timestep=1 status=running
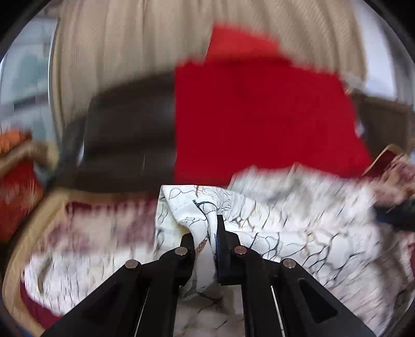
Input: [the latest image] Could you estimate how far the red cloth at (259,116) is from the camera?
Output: 49.5 centimetres
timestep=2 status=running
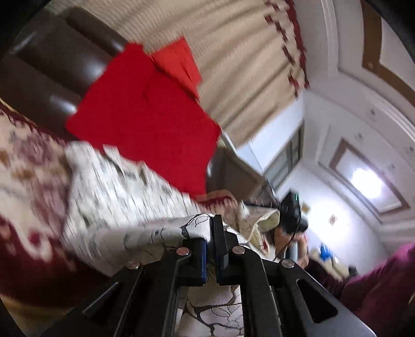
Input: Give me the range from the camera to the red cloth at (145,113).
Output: 64.6 centimetres
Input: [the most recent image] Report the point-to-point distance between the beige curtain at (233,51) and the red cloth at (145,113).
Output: 92.0 centimetres
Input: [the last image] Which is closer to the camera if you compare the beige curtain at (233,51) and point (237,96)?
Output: the beige curtain at (233,51)
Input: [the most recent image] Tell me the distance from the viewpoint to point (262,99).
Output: 143.7 centimetres
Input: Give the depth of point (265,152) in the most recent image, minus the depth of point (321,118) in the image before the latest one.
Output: 202.6 centimetres
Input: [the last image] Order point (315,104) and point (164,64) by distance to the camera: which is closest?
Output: point (164,64)
